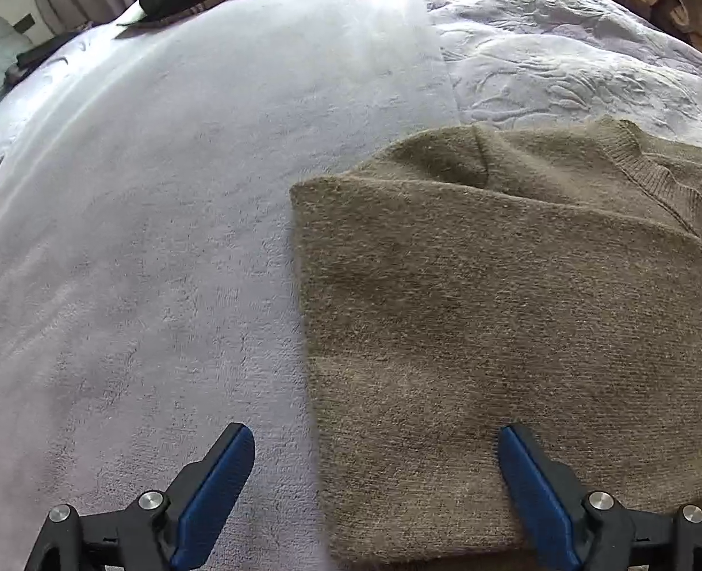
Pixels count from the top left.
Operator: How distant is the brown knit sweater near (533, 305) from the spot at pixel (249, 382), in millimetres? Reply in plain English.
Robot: As the crow flies, the spot at pixel (249, 382) to the brown knit sweater near (533, 305) is 115 millimeters.
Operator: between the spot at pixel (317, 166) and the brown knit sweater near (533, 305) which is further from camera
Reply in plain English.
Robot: Checking the spot at pixel (317, 166) against the brown knit sweater near (533, 305), the farther from the camera turns out to be the spot at pixel (317, 166).
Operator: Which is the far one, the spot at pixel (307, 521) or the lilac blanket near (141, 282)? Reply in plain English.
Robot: In this photo, of the spot at pixel (307, 521) and the lilac blanket near (141, 282), the more distant one is the lilac blanket near (141, 282).
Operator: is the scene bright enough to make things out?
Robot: yes, it's well lit with what looks like soft daylight.
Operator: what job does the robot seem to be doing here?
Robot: folding clothes
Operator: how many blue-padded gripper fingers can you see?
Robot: there are two of them.
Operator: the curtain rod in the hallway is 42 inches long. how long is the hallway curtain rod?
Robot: it's 42 inches long.
